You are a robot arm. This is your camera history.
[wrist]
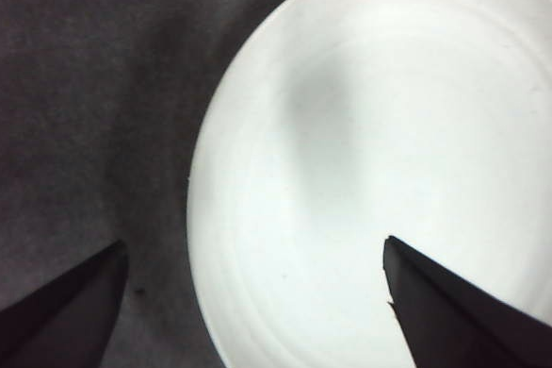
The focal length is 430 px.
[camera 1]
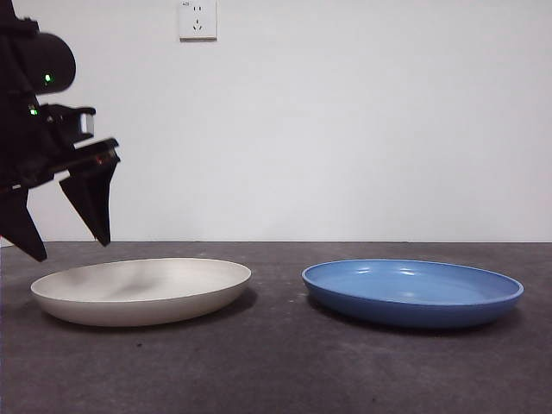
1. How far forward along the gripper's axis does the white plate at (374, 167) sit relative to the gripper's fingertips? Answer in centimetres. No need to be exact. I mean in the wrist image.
7cm.
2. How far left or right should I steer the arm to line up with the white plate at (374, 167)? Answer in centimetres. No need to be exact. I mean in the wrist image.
5cm to the right.
